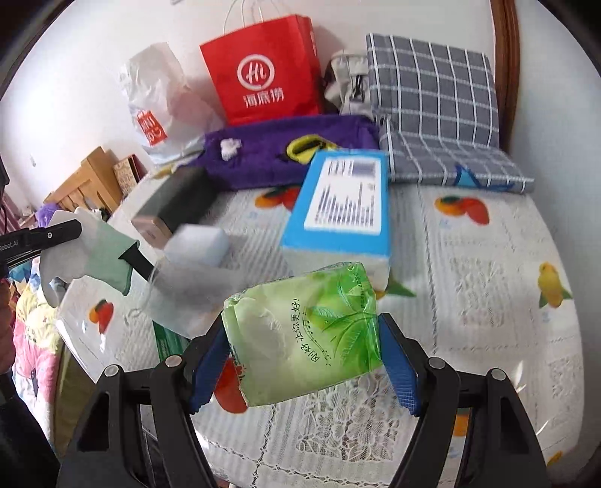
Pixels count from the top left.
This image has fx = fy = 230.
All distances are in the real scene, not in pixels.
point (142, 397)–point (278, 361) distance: 60 millimetres
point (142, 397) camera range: 55 millimetres
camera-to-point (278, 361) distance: 92 millimetres
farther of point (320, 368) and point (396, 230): point (396, 230)
